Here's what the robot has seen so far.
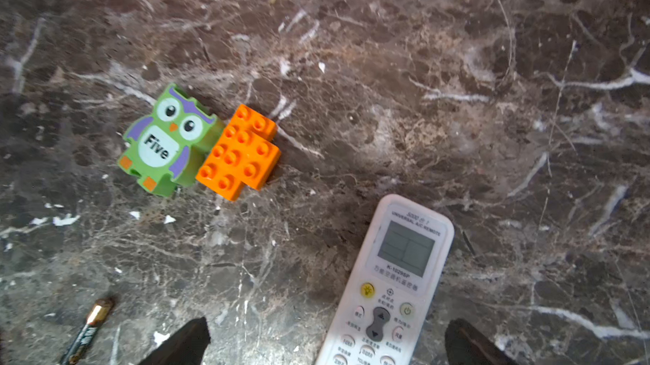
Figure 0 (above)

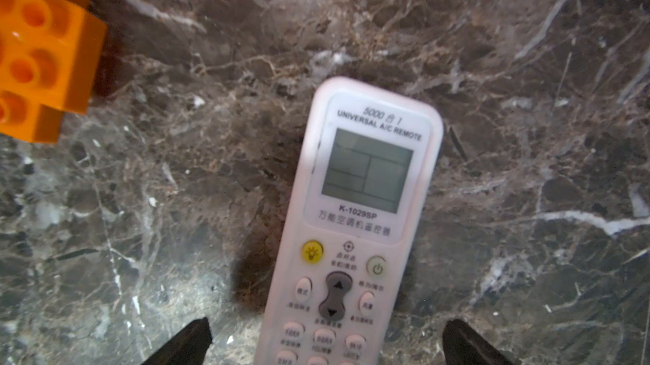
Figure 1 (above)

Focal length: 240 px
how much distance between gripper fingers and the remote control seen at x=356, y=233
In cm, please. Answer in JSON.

{"answer_cm": 3.9}

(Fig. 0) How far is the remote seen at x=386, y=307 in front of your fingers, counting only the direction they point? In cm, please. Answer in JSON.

{"answer_cm": 4.0}

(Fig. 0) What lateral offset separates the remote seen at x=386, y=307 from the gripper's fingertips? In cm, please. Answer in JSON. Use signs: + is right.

{"right_cm": 3.9}

